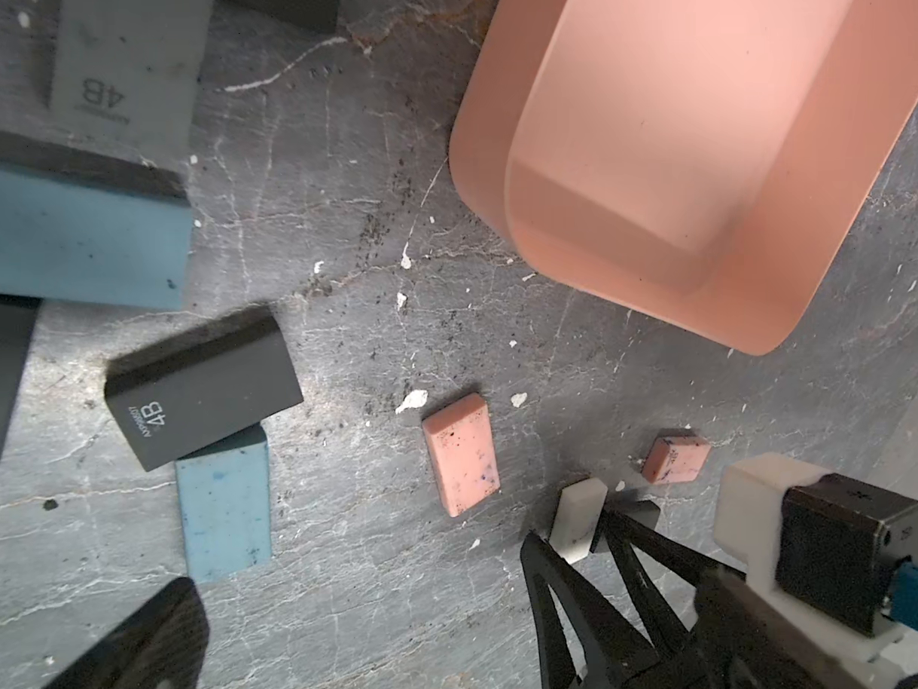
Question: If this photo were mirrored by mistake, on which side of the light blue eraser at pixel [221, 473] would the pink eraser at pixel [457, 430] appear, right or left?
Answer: Left

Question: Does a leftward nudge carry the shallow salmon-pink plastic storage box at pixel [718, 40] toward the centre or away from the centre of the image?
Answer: Toward the centre

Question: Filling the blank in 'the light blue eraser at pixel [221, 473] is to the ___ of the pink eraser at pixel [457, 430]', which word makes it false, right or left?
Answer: Right

